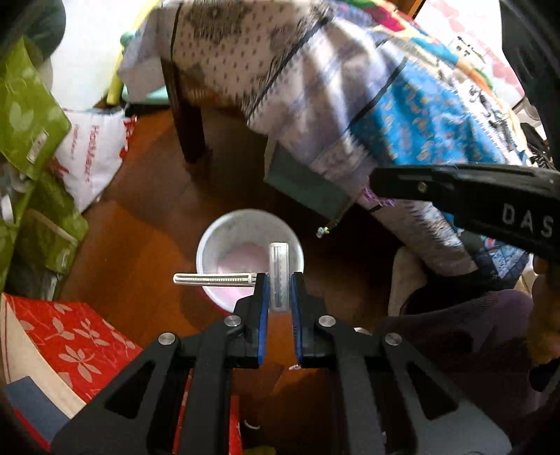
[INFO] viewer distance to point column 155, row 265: 49cm.
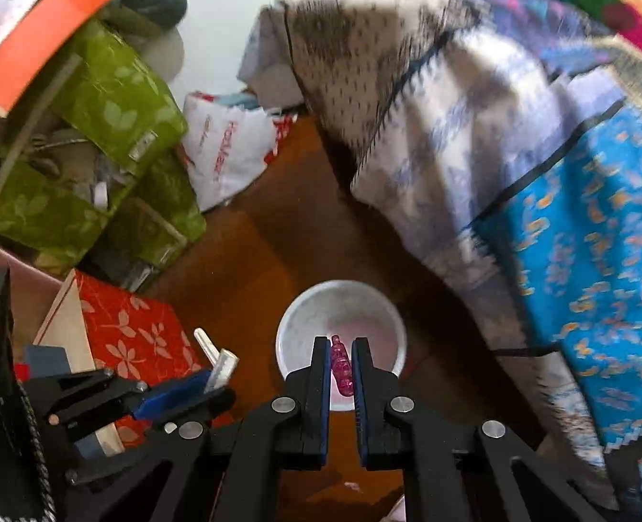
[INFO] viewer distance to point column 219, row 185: 74cm.
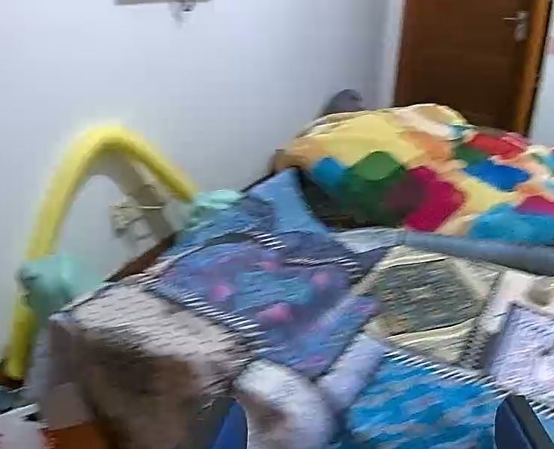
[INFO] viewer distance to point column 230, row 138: 175cm.
